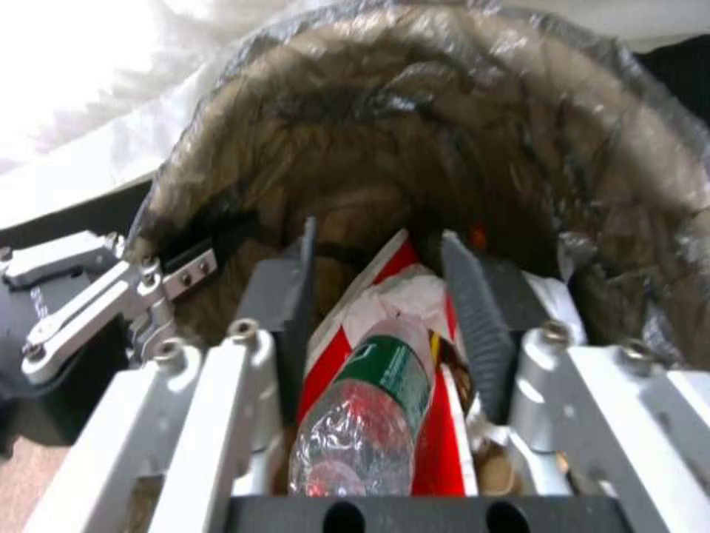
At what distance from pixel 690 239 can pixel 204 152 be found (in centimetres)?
18.5

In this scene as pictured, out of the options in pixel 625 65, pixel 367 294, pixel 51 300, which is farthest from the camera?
pixel 367 294

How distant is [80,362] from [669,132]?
0.715ft

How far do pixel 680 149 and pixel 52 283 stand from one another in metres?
0.25

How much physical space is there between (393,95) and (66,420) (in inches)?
6.67

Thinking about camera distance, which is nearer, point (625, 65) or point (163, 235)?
point (625, 65)

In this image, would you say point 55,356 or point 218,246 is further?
point 218,246

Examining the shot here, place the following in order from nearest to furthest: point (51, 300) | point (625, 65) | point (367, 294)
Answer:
point (625, 65) < point (51, 300) < point (367, 294)

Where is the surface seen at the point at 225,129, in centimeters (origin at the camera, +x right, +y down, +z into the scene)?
(-6.0, -4.7, 16.7)

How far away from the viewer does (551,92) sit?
127 mm

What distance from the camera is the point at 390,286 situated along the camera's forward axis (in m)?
0.33

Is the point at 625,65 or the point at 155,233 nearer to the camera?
the point at 625,65

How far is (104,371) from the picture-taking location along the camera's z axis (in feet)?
0.51

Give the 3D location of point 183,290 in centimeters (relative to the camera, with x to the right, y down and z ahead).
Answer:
(-9.5, 1.0, 19.7)

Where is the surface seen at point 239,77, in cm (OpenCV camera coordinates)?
(-5.1, -6.2, 15.8)

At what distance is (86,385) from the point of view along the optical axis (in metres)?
0.15

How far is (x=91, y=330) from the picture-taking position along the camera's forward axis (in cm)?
14.8

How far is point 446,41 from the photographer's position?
5.42 inches

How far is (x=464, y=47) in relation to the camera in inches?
5.32

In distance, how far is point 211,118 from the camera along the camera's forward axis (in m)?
0.16

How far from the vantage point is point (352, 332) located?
12.77 inches
